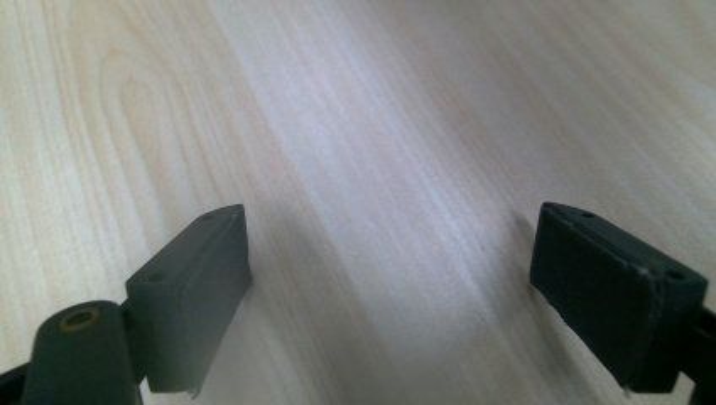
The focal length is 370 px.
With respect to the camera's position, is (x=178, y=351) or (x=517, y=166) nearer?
(x=178, y=351)

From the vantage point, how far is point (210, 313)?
2.75 inches

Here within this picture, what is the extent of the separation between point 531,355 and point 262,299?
73 mm

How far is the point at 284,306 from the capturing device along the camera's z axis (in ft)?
0.33

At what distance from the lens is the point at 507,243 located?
10.4cm

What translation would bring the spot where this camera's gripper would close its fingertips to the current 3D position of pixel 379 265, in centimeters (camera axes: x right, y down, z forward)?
(-0.3, 1.1, -0.9)

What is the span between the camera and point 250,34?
125mm

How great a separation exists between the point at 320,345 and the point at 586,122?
0.10 m

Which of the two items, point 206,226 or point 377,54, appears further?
point 377,54

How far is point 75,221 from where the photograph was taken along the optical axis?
0.357 ft

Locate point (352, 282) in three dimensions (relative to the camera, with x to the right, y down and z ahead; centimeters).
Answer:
(-0.2, 2.3, 10.3)

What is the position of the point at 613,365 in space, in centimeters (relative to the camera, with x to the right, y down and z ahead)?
(4.7, 3.0, 6.6)

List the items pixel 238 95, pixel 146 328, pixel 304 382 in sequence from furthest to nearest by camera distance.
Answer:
pixel 238 95
pixel 304 382
pixel 146 328

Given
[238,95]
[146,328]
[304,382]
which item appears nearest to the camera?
[146,328]

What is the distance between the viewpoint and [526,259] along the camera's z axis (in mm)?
102

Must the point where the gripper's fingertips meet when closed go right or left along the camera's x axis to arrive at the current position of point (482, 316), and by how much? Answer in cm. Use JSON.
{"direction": "right", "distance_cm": 2.5}

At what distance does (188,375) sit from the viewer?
6.4 centimetres

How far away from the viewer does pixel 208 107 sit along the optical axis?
11.8 cm

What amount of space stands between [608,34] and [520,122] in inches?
1.76

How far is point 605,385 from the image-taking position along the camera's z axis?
0.305ft

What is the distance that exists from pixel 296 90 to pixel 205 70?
32 mm

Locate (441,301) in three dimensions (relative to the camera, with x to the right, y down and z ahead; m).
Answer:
(0.023, 0.027, 0.101)

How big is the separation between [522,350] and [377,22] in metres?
0.11

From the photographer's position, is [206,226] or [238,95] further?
[238,95]

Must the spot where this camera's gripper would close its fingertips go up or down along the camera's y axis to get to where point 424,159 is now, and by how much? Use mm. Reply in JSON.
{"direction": "up", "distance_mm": 19}

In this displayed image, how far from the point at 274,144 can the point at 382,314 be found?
6.0 cm

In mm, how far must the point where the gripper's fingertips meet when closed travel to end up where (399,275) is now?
17
